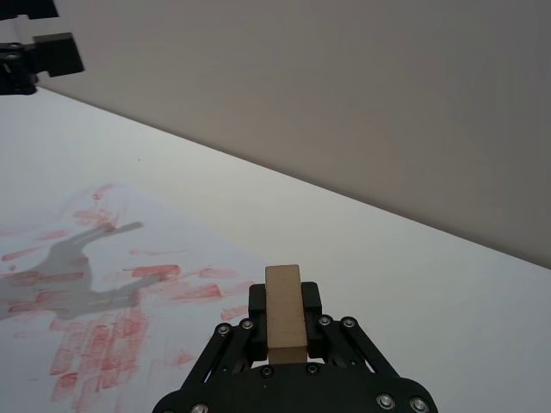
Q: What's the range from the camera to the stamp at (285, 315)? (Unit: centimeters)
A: Maybe 14.9 cm.
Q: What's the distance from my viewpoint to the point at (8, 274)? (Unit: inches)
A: It's 11.8 in away.
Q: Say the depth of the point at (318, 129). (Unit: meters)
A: It's roughly 0.426 m from the lens.
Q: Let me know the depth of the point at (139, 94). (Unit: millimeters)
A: Looks like 567 mm.
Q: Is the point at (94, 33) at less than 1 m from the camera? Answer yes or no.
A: Yes
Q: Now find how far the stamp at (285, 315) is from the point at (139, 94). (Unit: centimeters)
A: Looks like 53.6 cm.
